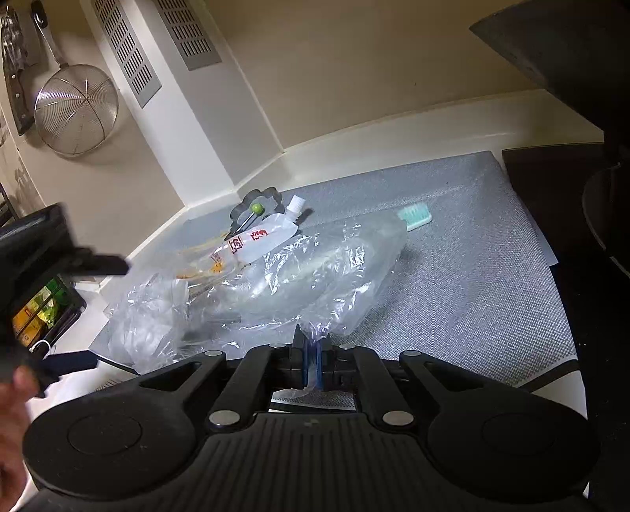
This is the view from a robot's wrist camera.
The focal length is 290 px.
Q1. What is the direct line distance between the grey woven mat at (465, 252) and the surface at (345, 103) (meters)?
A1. 0.352 meters

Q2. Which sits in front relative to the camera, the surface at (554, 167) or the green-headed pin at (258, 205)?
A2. the surface at (554, 167)

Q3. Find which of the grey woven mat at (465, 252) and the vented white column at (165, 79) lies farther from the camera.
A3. the vented white column

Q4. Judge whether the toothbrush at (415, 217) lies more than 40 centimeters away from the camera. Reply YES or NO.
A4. NO

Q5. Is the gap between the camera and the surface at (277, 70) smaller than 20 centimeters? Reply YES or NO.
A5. NO

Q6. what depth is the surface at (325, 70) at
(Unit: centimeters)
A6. 39.2 centimeters

